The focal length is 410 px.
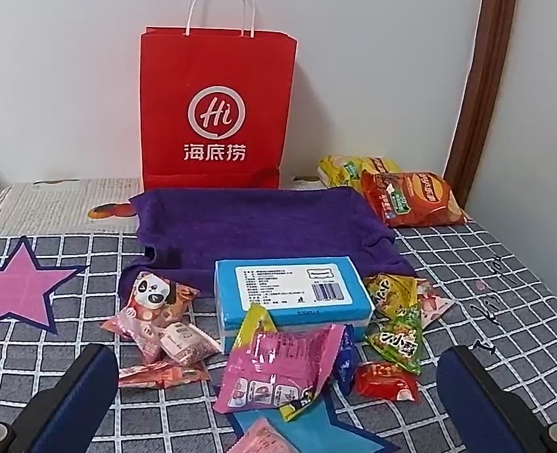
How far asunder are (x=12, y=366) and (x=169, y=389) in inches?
6.65

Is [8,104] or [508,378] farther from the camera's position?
[8,104]

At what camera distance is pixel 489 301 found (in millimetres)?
512

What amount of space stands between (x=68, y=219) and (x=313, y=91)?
48.9 centimetres

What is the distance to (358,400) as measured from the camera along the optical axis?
1.194 ft

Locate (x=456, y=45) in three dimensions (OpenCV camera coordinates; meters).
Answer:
(0.386, -0.397, 0.754)

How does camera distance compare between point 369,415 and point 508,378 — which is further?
point 508,378

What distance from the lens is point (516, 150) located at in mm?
749

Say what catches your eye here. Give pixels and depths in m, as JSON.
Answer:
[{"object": "blue star", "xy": [342, 442], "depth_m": 0.318}, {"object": "big pink snack bag", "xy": [278, 363], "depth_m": 0.329}, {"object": "worktop", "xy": [481, 277], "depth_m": 0.566}, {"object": "blue box", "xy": [293, 295], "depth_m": 0.403}, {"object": "purple towel", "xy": [258, 225], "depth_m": 0.607}, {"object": "red paper bag", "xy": [217, 107], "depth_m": 0.572}]

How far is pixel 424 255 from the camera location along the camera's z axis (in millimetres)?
598

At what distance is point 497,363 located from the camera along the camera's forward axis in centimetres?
40.8

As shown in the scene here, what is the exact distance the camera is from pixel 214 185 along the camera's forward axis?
0.646m

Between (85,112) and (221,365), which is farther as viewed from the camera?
(85,112)

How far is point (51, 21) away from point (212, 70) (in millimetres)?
299

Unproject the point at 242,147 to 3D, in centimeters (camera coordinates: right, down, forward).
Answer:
(-5.5, -12.3, 62.0)

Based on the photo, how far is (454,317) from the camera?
0.479 metres

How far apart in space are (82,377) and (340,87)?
74.1 centimetres

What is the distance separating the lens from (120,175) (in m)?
0.705
